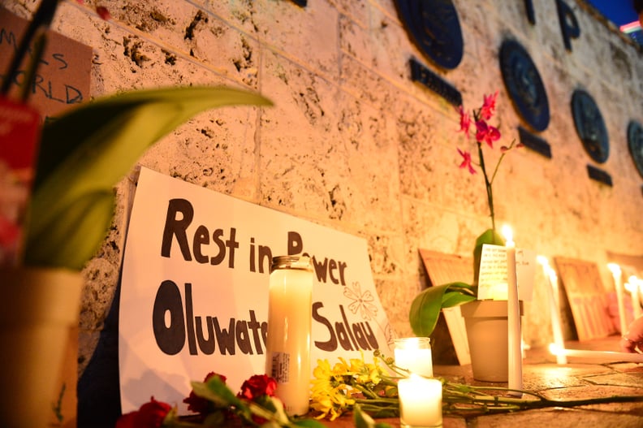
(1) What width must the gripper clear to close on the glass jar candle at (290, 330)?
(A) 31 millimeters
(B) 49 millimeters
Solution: (B) 49 millimeters
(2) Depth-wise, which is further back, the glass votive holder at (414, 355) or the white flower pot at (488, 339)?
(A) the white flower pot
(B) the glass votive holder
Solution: (A) the white flower pot
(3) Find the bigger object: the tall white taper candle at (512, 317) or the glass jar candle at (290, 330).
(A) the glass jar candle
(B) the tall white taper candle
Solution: (B) the tall white taper candle
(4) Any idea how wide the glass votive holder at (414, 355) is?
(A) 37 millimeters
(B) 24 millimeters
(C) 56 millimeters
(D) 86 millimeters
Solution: (C) 56 millimeters
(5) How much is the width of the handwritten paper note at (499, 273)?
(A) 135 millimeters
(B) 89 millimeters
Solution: (B) 89 millimeters
